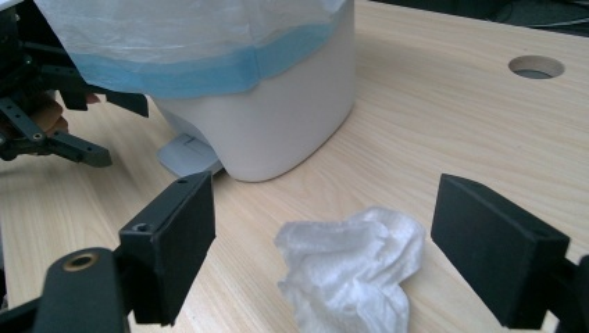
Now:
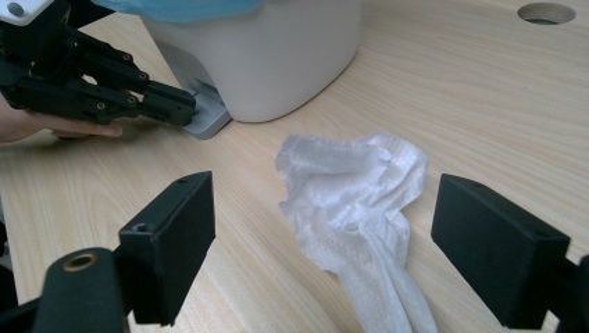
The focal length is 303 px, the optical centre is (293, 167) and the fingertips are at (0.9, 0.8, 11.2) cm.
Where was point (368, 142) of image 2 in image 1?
[365, 217]
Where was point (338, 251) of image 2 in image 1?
[337, 328]
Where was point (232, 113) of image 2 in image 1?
[231, 172]
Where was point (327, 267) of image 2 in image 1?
out of view
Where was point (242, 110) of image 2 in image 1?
[242, 171]
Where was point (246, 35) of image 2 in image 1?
[244, 108]
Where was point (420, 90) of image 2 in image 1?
[416, 148]
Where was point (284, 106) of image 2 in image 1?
[282, 165]
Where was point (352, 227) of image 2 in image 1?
[350, 307]
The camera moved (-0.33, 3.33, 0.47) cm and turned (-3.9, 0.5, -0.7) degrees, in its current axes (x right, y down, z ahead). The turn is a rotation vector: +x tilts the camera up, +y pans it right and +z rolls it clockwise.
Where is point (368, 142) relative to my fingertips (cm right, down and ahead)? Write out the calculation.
In image 1: (365, 217)
Lens distortion: small
With the camera's turn undone = (365, 217) rotated by (3.9, -0.5, 0.7) degrees = (361, 197)
Shift in y = 197 - 142 = 55 px
Pixels from centre = 197 - 167 = 30 px
Depth = (focal length * move down - pixels from centre * move ahead) / shift = (303 * 3.33 - 30 * 0.47) / 55 = (1008.99 - 14.1) / 55 = 994.89 / 55 = 18.1 cm
Right of the camera = (x - centre x) * depth / focal length = (368 - 293) * 18.1 / 303 = 4.5 cm
Down from the camera = (y - centre y) * depth / focal length = (142 - 167) * 18.1 / 303 = -1.5 cm
Offset = (right, down, depth) - fingertips = (4.5, -1.5, 18.1) - (0.9, 0.8, 11.2) = (3.6, -2.3, 6.9) cm
Between the fingers? no
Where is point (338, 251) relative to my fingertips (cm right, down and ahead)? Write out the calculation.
In image 1: (337, 328)
Lens distortion: small
With the camera's turn undone = (337, 328) rotated by (3.9, -0.5, 0.7) degrees = (331, 303)
Shift in y = 303 - 251 = 52 px
Pixels from centre = 303 - 167 = 136 px
Depth = (focal length * move down - pixels from centre * move ahead) / shift = (303 * 3.33 - 136 * 0.47) / 52 = (1008.99 - 63.92) / 52 = 945.07 / 52 = 18.2 cm
Right of the camera = (x - centre x) * depth / focal length = (338 - 293) * 18.2 / 303 = 2.7 cm
Down from the camera = (y - centre y) * depth / focal length = (251 - 167) * 18.2 / 303 = 5.0 cm
Offset = (right, down, depth) - fingertips = (2.7, 5.0, 18.2) - (0.9, 0.8, 11.2) = (1.8, 4.2, 7.0) cm
Between the fingers? no
